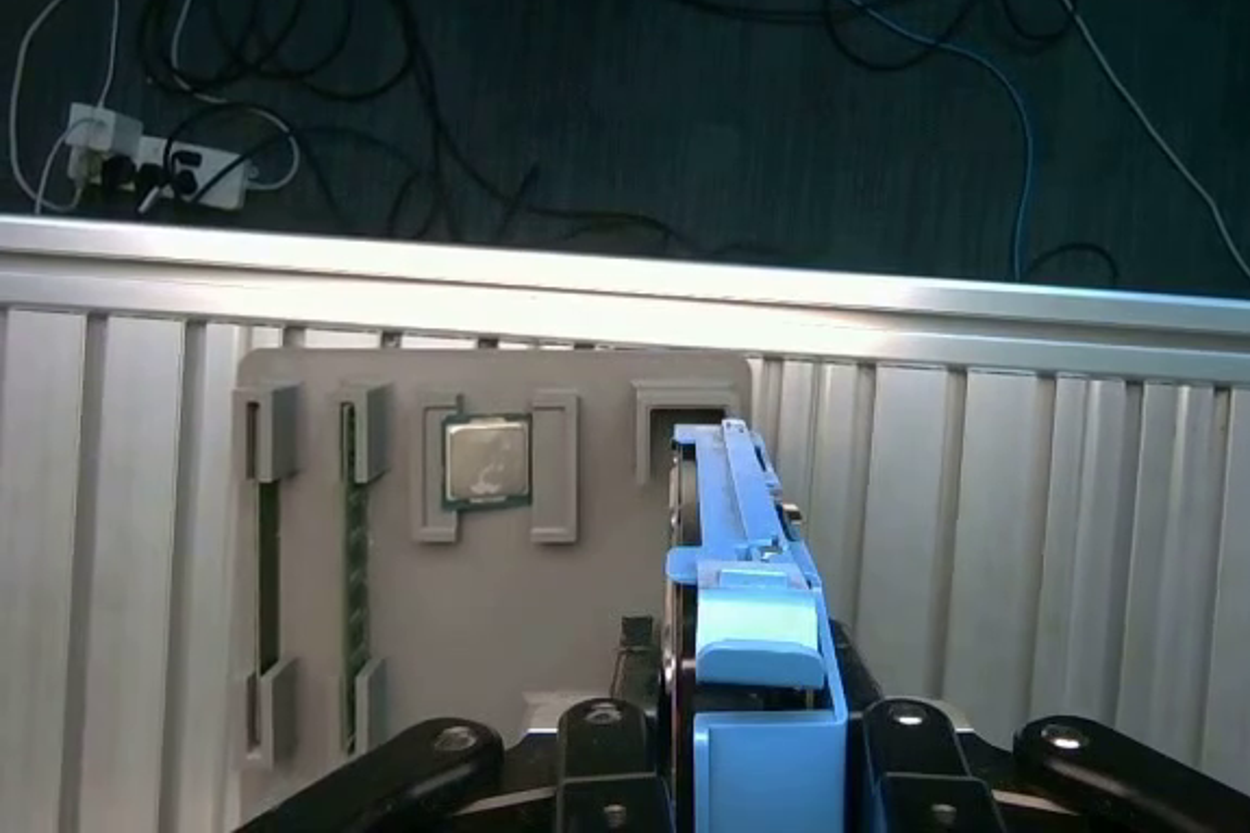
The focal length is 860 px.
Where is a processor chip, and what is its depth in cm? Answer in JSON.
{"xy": [483, 457], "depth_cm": 34.2}
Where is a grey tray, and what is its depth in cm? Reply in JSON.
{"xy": [392, 660], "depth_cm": 34.9}
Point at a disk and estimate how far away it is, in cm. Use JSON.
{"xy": [742, 573], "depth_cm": 13.1}
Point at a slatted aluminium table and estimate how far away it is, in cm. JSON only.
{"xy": [1085, 531], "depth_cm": 37.2}
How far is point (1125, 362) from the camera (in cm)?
37.1
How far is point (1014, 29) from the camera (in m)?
1.199
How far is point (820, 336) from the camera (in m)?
0.365
